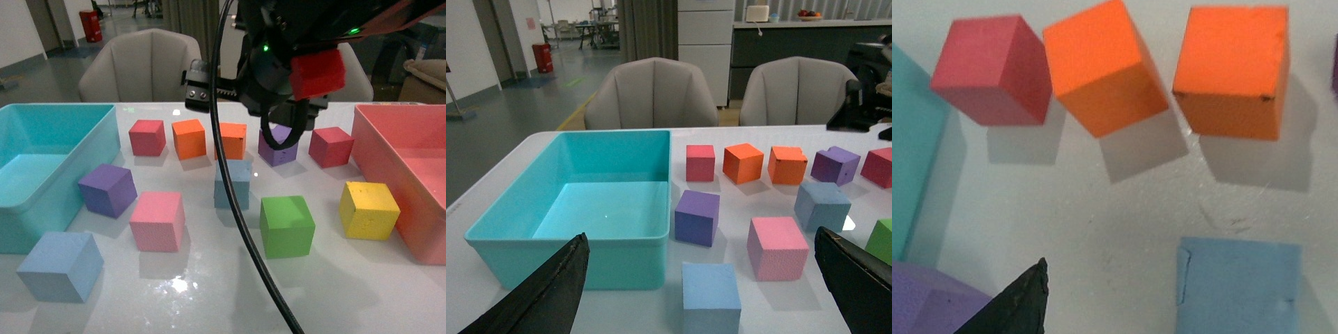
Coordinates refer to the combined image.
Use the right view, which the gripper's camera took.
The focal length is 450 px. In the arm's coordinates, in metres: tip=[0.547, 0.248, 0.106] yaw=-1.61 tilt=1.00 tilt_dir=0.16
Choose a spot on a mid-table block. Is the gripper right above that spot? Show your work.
Mid-table block: at (1239, 308)
Going straight down, the gripper lands at: (1263, 324)
Gap right in the picture ≈ -0.011 m
Gap up in the picture ≈ 0.008 m
Picture right, in the arm's axes = (cos(yaw), sin(yaw)) = (cos(-1.61), sin(-1.61)) = (-0.039, -0.999)
Picture up, in the arm's axes = (-sin(yaw), cos(yaw)) = (0.999, -0.039)
Move = gap right · picture right + gap up · picture up = -0.011 · (-0.039, -0.999) + 0.008 · (0.999, -0.039) = (0.008, 0.011) m
New position = tip + move = (0.547, 0.248) + (0.008, 0.011) = (0.555, 0.259) m
Length of the move = √(0.008² + 0.011²) = 0.014 m
Lined up (within 0.02 m)? 0.014 < 0.02, so yes
